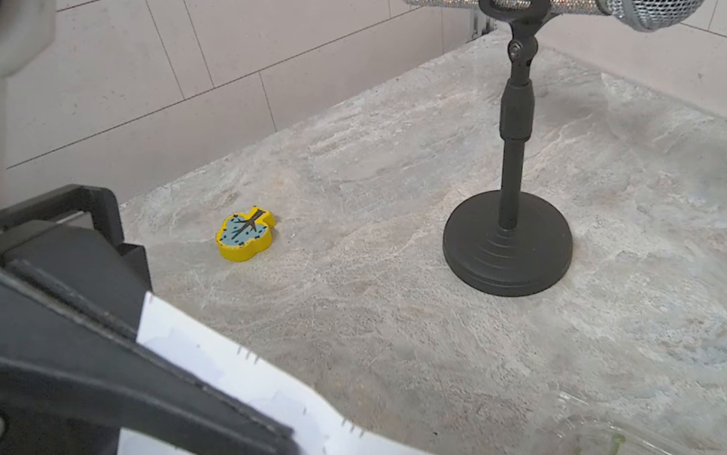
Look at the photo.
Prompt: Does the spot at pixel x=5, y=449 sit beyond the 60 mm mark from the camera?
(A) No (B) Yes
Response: B

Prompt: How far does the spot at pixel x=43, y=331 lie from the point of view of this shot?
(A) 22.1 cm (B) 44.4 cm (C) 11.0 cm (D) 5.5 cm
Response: C

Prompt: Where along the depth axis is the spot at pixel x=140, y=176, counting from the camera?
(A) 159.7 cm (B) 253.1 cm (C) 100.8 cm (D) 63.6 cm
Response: D

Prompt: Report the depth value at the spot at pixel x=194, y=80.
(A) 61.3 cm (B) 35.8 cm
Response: A

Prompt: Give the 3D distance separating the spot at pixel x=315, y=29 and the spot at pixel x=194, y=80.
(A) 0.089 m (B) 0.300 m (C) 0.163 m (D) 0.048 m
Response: C

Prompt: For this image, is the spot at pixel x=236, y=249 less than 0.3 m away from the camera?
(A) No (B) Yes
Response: A

